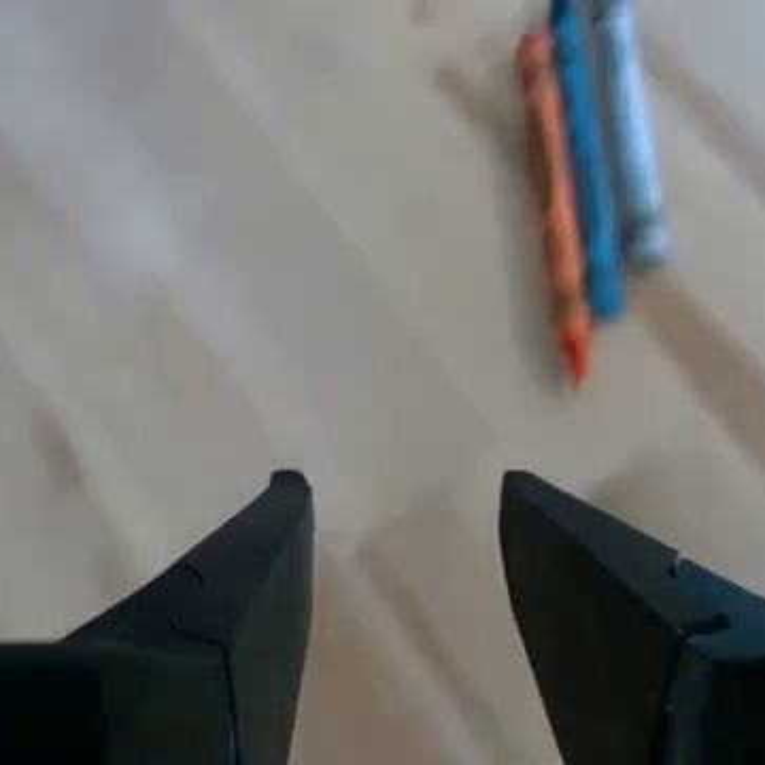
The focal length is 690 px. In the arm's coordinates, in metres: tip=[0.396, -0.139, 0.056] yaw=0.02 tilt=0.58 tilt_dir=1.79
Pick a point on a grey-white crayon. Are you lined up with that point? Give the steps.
Grey-white crayon: at (642, 224)
Spot straight below the gripper: (426, 507)
Offset right in the image ≈ 0.054 m
Offset up in the image ≈ 0.067 m
Image right, in the arm's axes = (cos(yaw), sin(yaw)) = (cos(0.02), sin(0.02)) = (1.000, 0.020)
Image up, in the arm's axes = (-sin(yaw), cos(yaw)) = (-0.020, 1.000)
Move = offset right · image right + offset up · image up = 0.054 · (1.000, 0.020) + 0.067 · (-0.020, 1.000) = (0.053, 0.068) m
New position = tip + move = (0.396, -0.139) + (0.053, 0.068) = (0.449, -0.071) m
Length of the move = √(0.053² + 0.068²) = 0.086 m
Lined up (within 0.02 m)? 0.086 ≥ 0.02, so no
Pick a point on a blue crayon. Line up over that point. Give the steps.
Blue crayon: at (604, 277)
Spot straight below the gripper: (426, 507)
Offset right in the image ≈ 0.044 m
Offset up in the image ≈ 0.054 m
Image right, in the arm's axes = (cos(yaw), sin(yaw)) = (cos(0.02), sin(0.02)) = (1.000, 0.020)
Image up, in the arm's axes = (-sin(yaw), cos(yaw)) = (-0.020, 1.000)
Move = offset right · image right + offset up · image up = 0.044 · (1.000, 0.020) + 0.054 · (-0.020, 1.000) = (0.043, 0.055) m
New position = tip + move = (0.396, -0.139) + (0.043, 0.055) = (0.439, -0.084) m
Length of the move = √(0.043² + 0.055²) = 0.070 m
Already lined up (within 0.02 m)? 0.070 ≥ 0.02, so no
